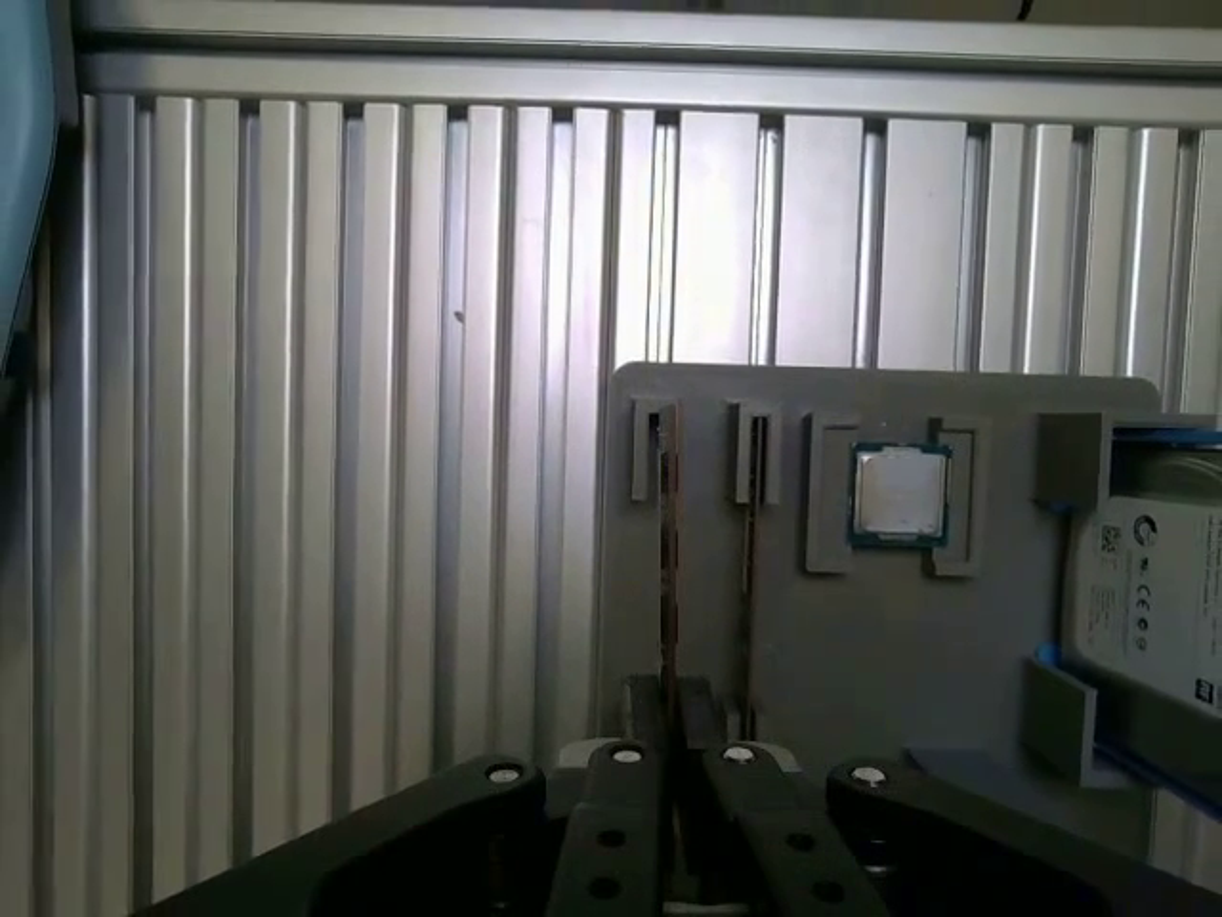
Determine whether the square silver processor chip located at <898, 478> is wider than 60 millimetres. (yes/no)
no
